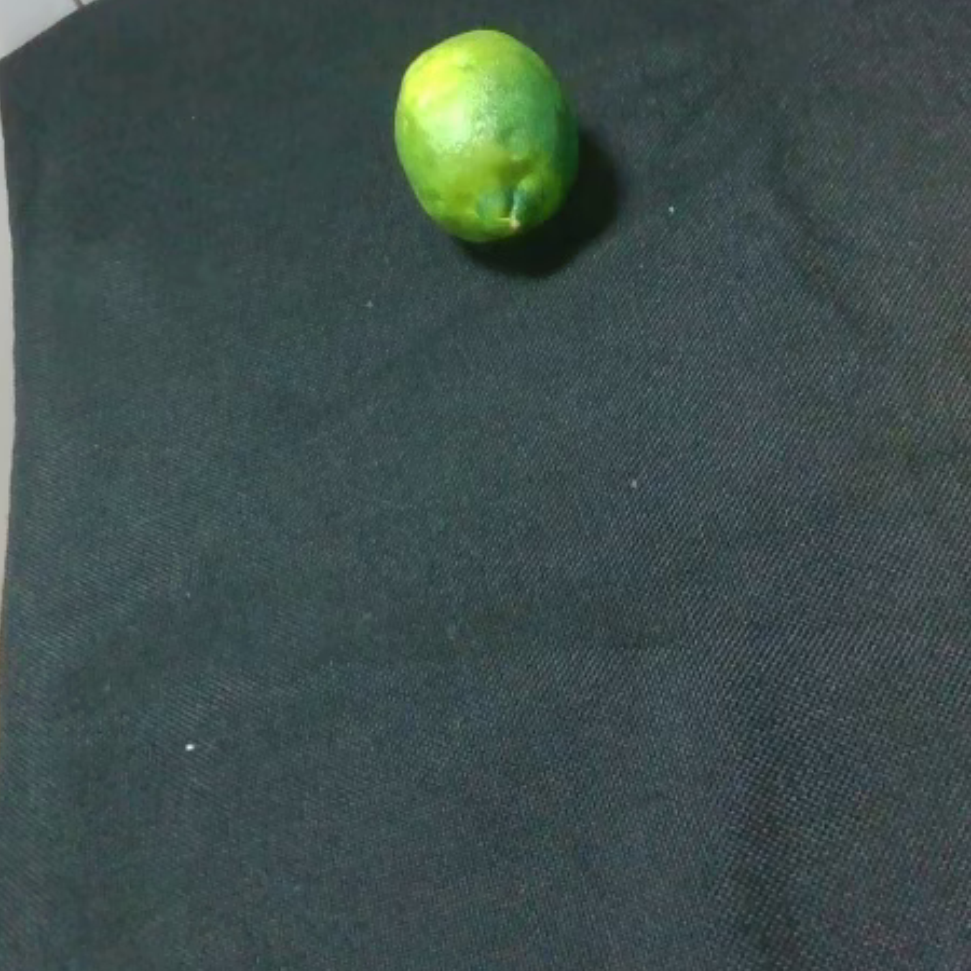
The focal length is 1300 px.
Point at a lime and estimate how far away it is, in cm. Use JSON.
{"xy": [486, 134], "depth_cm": 43.5}
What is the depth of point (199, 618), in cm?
43.1
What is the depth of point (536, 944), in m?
0.347
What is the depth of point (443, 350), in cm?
46.1
